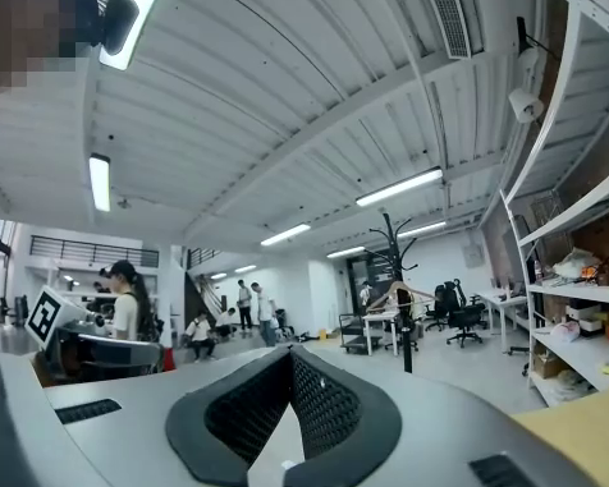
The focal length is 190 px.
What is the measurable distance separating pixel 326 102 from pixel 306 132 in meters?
0.349

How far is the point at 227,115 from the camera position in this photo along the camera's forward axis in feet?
5.139

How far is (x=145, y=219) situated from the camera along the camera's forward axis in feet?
10.178

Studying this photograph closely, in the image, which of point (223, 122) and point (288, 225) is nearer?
point (223, 122)

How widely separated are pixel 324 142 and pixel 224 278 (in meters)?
4.955

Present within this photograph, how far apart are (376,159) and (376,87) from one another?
116.0 cm

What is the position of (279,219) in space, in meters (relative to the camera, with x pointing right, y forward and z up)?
(-0.514, 3.985, 0.510)

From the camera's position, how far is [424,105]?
1595 mm

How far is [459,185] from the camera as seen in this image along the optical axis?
320.7cm

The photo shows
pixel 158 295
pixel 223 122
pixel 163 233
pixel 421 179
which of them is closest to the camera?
pixel 223 122

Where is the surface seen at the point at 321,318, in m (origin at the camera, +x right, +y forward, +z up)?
(0.525, 5.390, -2.192)

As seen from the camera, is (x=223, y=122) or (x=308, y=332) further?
(x=308, y=332)

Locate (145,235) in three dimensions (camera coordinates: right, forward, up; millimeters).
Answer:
(-3352, 3328, 201)

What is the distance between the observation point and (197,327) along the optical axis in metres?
3.675

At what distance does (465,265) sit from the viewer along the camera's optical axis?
475.8 centimetres

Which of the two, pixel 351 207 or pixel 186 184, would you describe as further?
pixel 351 207

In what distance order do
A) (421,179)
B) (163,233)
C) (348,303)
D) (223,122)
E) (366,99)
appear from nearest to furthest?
1. (366,99)
2. (223,122)
3. (421,179)
4. (163,233)
5. (348,303)

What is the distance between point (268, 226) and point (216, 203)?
60.00 inches

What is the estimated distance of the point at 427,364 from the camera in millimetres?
2451

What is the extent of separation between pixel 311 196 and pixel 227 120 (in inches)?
73.31

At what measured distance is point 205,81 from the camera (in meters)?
1.182

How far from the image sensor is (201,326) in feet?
12.229

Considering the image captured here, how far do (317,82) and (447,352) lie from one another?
165.44 inches
